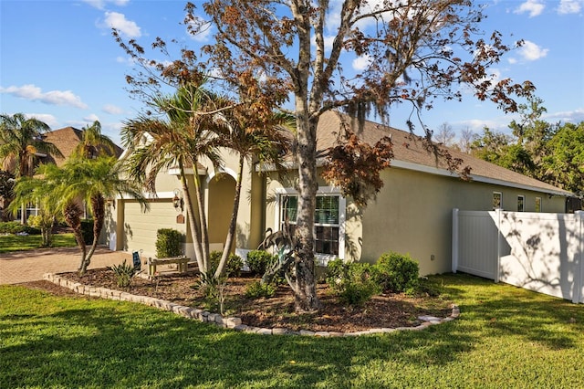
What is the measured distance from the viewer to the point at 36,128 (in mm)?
24125

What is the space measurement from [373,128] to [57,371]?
11.9 meters

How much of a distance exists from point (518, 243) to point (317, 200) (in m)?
5.64

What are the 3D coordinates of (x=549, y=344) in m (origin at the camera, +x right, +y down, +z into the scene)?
(3.94, 2.30, 5.55)

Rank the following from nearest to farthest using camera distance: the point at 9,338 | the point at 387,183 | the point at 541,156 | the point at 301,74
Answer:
the point at 9,338 → the point at 301,74 → the point at 387,183 → the point at 541,156

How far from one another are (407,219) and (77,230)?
31.1ft

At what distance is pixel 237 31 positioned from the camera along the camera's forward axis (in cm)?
734

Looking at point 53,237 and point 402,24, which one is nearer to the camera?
point 402,24

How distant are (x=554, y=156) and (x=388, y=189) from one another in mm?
22284

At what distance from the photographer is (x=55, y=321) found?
6480mm

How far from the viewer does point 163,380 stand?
419cm

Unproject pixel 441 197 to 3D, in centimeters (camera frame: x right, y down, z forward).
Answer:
(490, 10, 1192)

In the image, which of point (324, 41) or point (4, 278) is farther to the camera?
point (4, 278)

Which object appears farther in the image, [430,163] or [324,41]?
[430,163]

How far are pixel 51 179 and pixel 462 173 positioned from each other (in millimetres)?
10427

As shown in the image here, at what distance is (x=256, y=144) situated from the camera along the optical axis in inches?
349

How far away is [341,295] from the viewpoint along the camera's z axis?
739cm

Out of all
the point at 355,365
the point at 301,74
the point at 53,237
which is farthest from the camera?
the point at 53,237

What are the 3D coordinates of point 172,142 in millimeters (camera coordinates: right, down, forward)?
(-2787, -1198, 8438)

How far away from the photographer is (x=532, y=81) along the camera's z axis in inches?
266

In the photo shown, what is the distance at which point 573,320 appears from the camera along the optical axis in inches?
267

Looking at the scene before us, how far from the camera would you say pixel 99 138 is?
24.9m

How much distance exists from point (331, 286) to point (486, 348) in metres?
3.72
